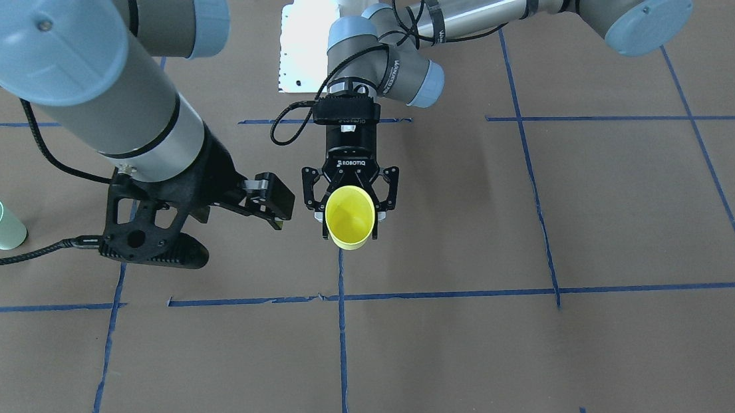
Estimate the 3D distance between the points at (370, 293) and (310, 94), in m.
0.480
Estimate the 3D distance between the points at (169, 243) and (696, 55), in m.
1.301
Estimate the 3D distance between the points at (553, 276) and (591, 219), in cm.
15.5
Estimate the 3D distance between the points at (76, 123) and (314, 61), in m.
0.835
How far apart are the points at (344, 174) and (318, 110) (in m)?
0.103
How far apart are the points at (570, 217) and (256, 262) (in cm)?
62.4
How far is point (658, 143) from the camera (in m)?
1.013
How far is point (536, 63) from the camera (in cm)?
108.9
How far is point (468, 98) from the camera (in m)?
1.038
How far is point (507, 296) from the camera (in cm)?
85.0
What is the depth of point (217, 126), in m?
0.977
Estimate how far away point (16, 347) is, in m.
0.778
